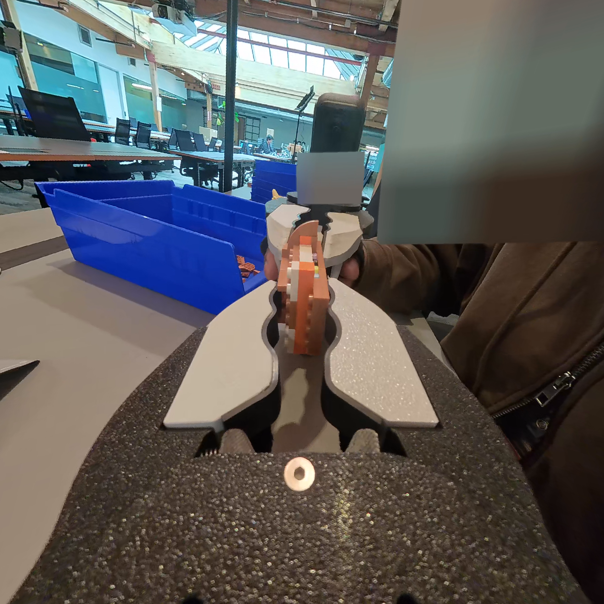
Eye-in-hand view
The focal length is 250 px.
- the point at x=546, y=296 camera depth: 219 millimetres
- distant one of the point at x=238, y=327, the point at x=389, y=279: the point at x=389, y=279
- more distant: the point at x=203, y=9 or the point at x=286, y=281: the point at x=203, y=9
- depth to the point at x=587, y=525: 157 millimetres
